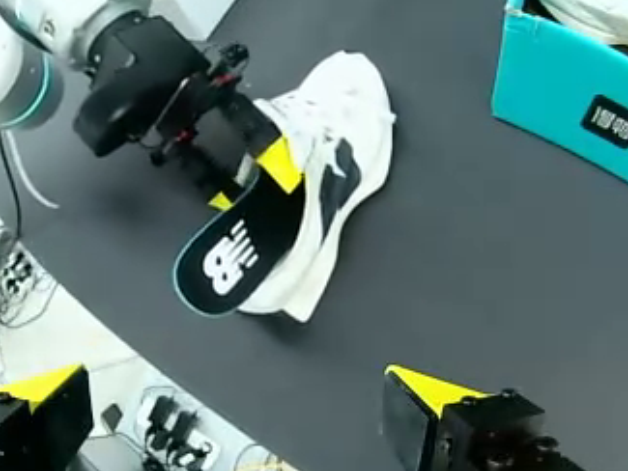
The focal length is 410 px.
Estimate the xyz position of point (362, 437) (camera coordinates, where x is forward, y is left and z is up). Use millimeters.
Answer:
(351, -52, -188)

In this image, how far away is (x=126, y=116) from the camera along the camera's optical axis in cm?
24.0

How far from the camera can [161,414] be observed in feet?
3.357

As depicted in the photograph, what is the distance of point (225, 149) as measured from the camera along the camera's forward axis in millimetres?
308

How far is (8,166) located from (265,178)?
580 millimetres

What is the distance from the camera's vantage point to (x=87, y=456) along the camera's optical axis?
0.849 m

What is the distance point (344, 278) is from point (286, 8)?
0.390 metres

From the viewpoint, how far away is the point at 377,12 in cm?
48.1

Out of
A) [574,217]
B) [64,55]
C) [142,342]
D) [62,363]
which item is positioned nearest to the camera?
[64,55]

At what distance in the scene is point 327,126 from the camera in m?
0.358

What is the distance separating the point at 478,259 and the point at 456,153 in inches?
4.41

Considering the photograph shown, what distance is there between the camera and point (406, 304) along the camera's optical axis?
1.241 feet

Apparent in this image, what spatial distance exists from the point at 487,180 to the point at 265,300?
0.251 meters

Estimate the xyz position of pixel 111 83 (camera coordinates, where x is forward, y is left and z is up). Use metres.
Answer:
(0.231, 0.130, 0.101)

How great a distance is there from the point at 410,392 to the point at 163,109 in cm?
25.6

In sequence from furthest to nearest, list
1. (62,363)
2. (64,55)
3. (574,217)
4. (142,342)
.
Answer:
(62,363) > (142,342) > (574,217) > (64,55)

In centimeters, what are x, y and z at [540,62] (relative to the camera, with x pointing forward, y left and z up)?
(29.2, -20.2, 14.4)

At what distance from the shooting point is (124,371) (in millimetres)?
1244

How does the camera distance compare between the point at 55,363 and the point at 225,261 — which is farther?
the point at 55,363

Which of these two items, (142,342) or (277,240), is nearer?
(277,240)

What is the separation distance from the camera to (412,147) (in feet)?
1.374

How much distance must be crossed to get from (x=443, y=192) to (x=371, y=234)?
8.5 centimetres

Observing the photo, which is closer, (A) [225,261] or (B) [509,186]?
(A) [225,261]
